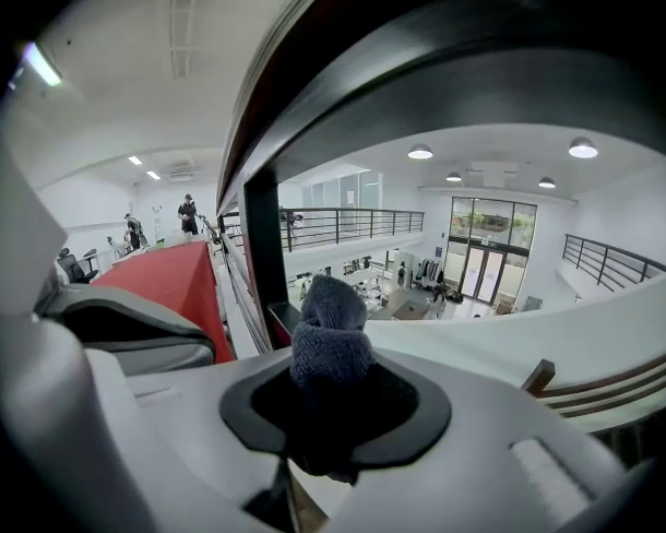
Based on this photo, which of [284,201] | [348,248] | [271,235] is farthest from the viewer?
[284,201]

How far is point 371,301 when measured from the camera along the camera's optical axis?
18.395 ft

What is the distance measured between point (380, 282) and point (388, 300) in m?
1.051

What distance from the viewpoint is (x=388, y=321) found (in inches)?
78.56

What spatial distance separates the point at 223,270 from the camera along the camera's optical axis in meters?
2.357

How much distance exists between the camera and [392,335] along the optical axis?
6.379 ft

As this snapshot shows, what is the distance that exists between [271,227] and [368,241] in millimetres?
4321

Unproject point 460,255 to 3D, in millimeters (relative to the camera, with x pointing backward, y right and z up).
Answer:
(-5971, 5438, 497)

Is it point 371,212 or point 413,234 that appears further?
point 413,234

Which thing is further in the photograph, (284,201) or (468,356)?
(284,201)

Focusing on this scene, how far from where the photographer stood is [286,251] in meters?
3.324

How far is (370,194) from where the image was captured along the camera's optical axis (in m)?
5.133

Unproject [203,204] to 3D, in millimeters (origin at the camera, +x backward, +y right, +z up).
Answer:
(-5758, -5472, 2589)

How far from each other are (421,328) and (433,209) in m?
6.554

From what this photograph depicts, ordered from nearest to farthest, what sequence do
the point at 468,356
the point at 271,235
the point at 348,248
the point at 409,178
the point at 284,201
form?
the point at 271,235
the point at 468,356
the point at 348,248
the point at 409,178
the point at 284,201

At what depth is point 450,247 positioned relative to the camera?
20.469 ft

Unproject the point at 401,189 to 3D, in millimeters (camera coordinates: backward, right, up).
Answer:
(-5384, 2454, 2803)

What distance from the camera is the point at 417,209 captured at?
6.538 meters

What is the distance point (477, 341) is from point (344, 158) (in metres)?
4.210

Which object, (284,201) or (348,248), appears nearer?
(348,248)

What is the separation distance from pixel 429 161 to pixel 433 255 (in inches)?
155.73

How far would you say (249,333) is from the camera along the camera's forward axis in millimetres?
1081

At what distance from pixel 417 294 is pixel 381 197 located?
473.8cm
